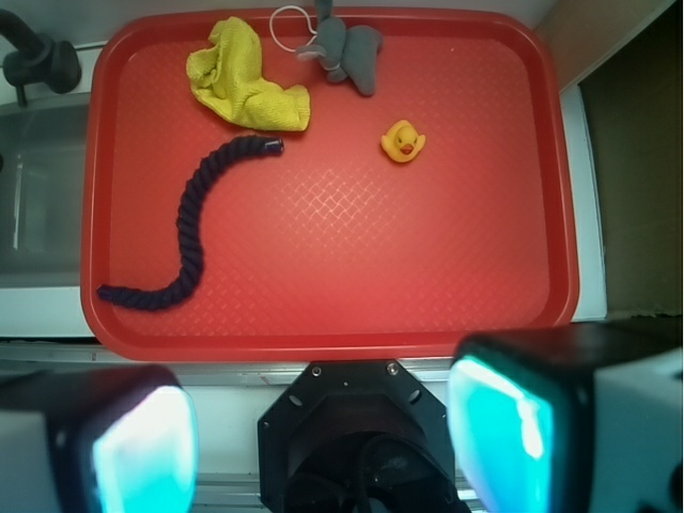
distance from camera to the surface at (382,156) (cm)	31.4
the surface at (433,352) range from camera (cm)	28.6
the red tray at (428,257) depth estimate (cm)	30.7
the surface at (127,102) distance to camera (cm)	31.8
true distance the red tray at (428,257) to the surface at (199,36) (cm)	29.2
